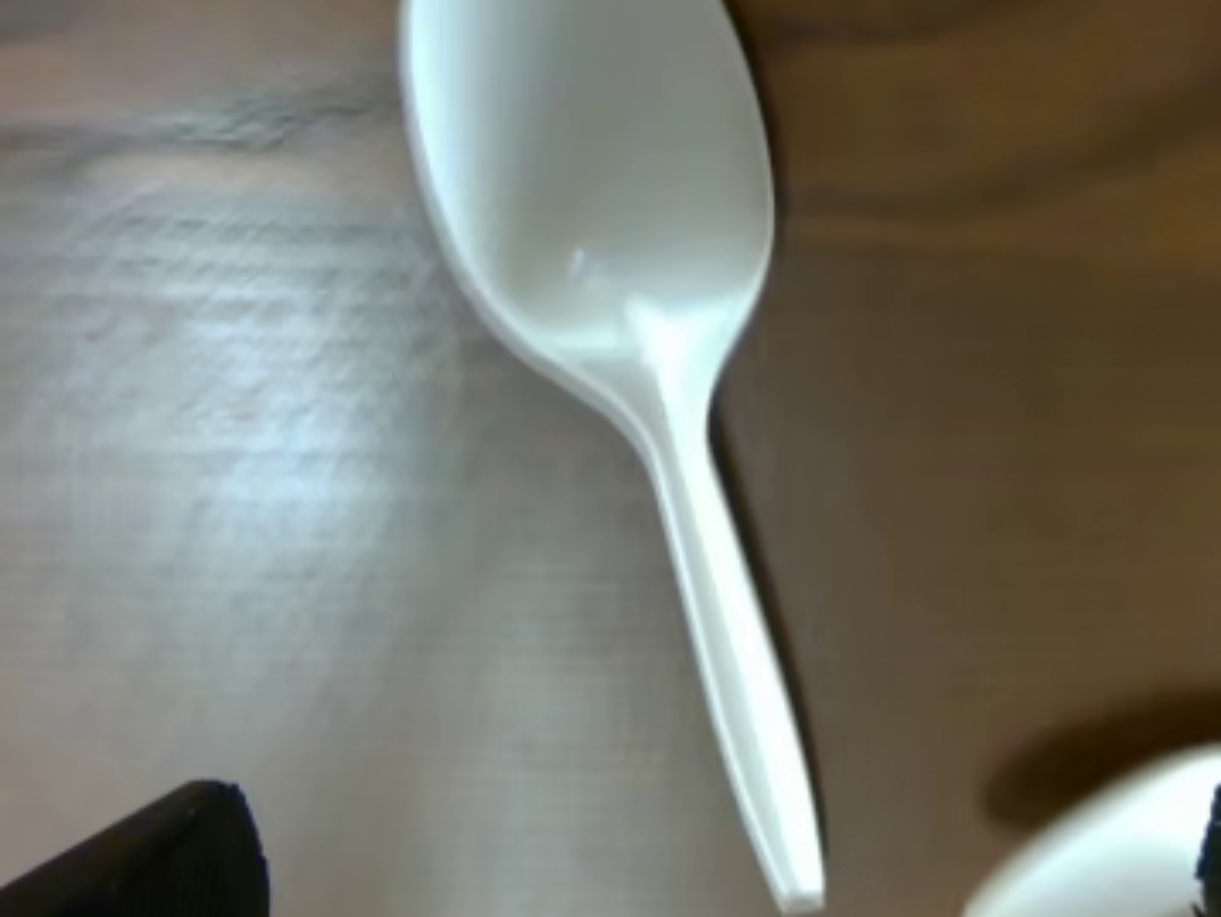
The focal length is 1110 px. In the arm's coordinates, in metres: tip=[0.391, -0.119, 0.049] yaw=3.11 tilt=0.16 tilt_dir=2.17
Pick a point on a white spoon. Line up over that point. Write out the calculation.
White spoon: at (588, 131)
Spot straight below the gripper: (669, 487)
Gap right in the picture: about -0.007 m
Gap up in the picture: about 0.047 m
Picture right, in the arm's axes = (cos(yaw), sin(yaw)) = (cos(3.11), sin(3.11)) = (-1.000, 0.032)
Picture up, in the arm's axes = (-sin(yaw), cos(yaw)) = (-0.032, -1.000)
Move = gap right * picture right + gap up * picture up = -0.007 * (-1.000, 0.032) + 0.047 * (-0.032, -1.000) = (0.005, -0.047) m
New position = tip + move = (0.391, -0.119) + (0.005, -0.047) = (0.396, -0.166) m
Distance to move = sqrt(0.005^2 + (-0.047)^2) = 0.047 m
Already lined up (within 0.02 m)? 0.047 >= 0.02, so no
